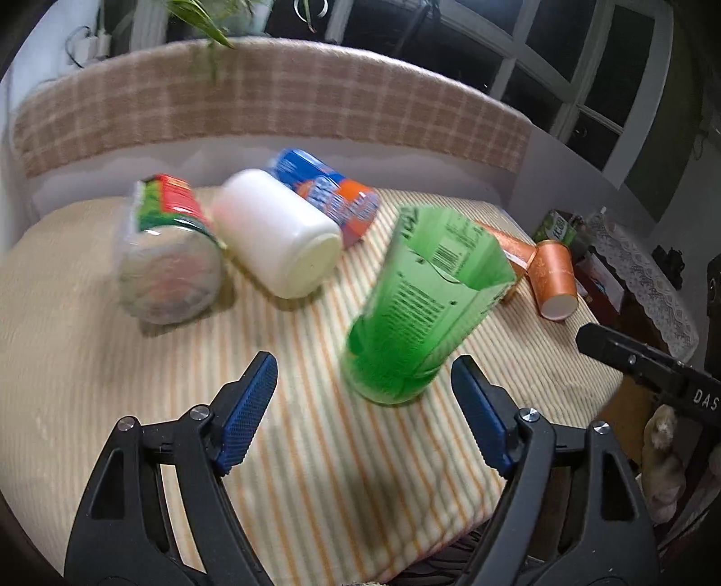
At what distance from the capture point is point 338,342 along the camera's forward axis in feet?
0.65

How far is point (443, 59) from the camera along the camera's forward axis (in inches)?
35.27

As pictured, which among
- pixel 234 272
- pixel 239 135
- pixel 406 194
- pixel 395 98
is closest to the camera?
pixel 234 272

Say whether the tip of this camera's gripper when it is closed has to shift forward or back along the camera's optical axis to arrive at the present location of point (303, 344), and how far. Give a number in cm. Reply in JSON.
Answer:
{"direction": "forward", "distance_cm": 6.0}

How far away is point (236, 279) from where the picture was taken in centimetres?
21.3

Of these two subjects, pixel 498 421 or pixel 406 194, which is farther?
pixel 406 194

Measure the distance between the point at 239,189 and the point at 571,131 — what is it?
211.6cm

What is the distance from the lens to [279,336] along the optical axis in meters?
0.19

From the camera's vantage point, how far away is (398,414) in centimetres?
17.1

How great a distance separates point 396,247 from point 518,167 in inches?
20.78

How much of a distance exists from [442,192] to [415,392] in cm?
42.0

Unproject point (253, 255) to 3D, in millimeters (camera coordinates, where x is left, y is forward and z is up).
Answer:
(77, 187, 21)

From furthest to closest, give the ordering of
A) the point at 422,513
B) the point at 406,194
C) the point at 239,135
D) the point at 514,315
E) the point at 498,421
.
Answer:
the point at 406,194
the point at 239,135
the point at 514,315
the point at 422,513
the point at 498,421

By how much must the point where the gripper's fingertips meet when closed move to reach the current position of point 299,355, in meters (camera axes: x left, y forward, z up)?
(0.042, 0.053, -0.013)

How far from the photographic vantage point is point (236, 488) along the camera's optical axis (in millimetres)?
111

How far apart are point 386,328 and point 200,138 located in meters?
0.34

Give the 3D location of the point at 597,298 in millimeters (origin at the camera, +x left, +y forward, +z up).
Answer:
(-620, 530, -33)

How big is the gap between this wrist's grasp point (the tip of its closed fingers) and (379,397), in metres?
0.05

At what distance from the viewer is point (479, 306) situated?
0.10 meters

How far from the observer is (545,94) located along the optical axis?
1.09 metres

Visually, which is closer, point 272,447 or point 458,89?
point 272,447

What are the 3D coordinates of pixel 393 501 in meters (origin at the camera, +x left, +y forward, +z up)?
(-0.019, 0.127, -0.128)

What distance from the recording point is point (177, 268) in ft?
0.47

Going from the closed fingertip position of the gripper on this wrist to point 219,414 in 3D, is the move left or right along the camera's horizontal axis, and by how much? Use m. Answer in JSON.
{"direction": "left", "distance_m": 0.043}

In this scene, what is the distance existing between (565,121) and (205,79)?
2.06m

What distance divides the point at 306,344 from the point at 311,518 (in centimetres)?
11.9

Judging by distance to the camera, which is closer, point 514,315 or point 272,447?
point 272,447
